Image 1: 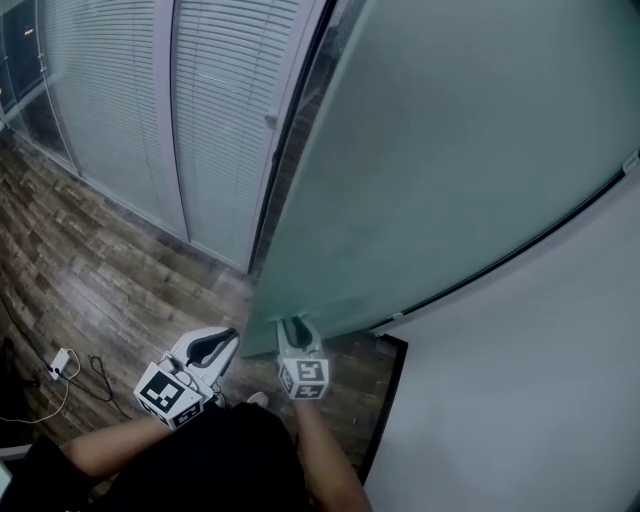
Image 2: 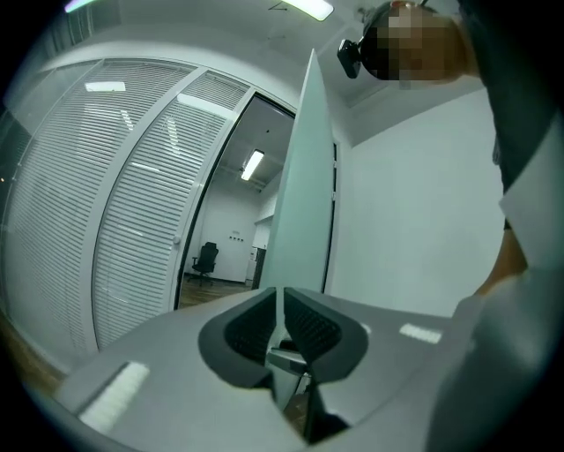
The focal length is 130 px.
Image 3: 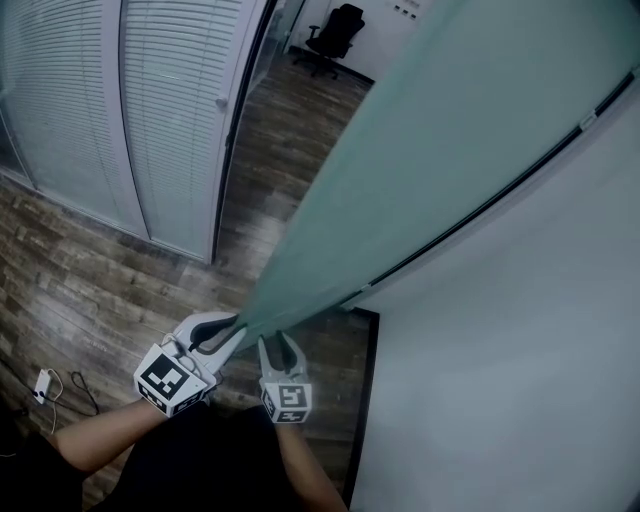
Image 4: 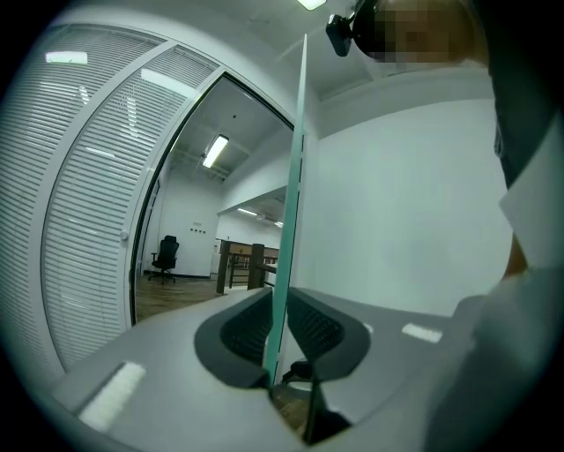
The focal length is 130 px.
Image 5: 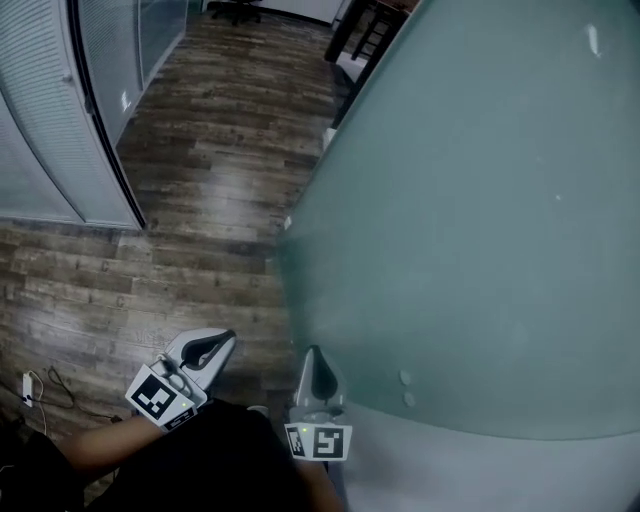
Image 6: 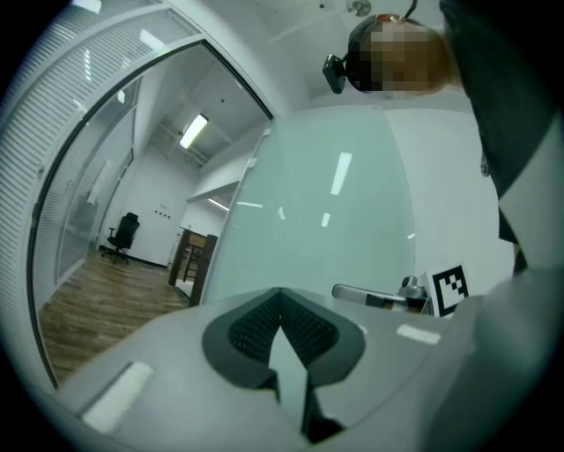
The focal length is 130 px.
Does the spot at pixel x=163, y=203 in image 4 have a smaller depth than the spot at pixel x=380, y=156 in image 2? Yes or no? No.
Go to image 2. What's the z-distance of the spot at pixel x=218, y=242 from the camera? 339.7 centimetres.
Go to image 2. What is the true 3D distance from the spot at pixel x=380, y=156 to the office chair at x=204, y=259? 360.1 centimetres.
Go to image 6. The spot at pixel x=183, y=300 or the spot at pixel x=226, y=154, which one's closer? The spot at pixel x=183, y=300.
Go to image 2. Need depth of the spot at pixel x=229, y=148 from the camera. 289.5 centimetres.
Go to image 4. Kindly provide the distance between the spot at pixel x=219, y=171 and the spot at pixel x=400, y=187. 397.0 centimetres.
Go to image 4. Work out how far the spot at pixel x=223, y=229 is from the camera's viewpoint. 359.9 centimetres.
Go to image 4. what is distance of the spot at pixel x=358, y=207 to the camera 86.4 centimetres.
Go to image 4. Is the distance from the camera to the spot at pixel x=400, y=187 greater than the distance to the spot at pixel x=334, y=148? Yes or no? No.
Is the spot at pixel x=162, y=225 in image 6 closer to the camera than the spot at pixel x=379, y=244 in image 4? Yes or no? No.
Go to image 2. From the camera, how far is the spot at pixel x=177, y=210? 45.8 centimetres.
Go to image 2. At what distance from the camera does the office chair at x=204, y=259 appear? 285.8 centimetres.
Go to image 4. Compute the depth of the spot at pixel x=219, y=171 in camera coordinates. 347.0 centimetres.
